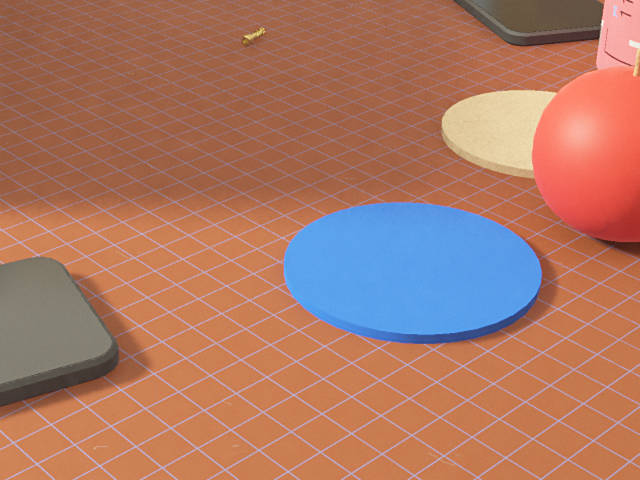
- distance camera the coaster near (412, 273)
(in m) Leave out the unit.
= 0.445
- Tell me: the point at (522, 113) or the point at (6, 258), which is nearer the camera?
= point at (6, 258)
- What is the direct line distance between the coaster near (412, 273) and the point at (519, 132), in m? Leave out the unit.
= 0.141
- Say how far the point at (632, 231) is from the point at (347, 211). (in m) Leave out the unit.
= 0.113
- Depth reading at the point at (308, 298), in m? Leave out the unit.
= 0.429
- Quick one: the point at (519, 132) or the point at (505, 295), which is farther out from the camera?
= point at (519, 132)
